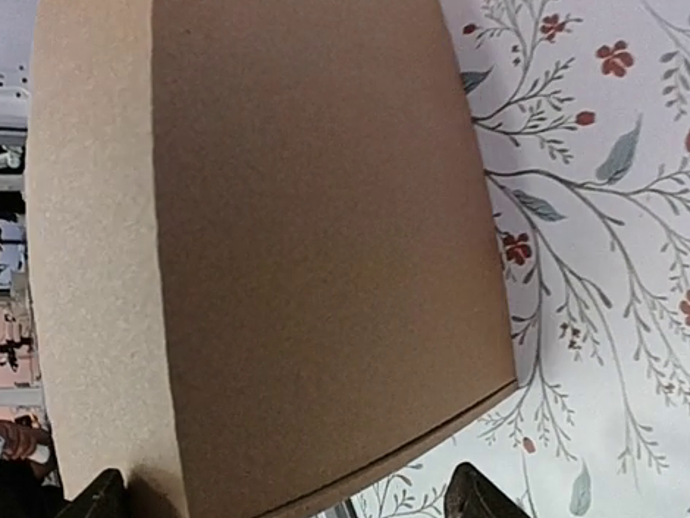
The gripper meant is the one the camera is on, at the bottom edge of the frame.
> how far is the hand from the cardboard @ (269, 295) at the finger tips
Use cm. Answer in JSON.
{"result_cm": 4.3}
